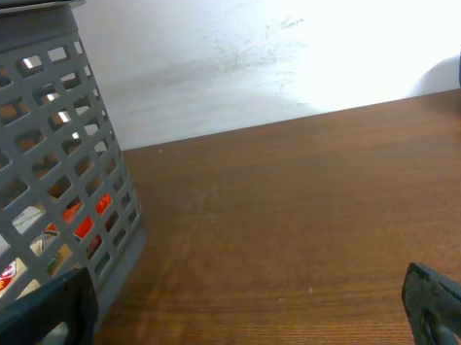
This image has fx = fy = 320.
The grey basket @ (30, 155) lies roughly 0.217 m from the fingertips.
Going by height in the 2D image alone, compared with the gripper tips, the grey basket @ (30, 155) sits higher.
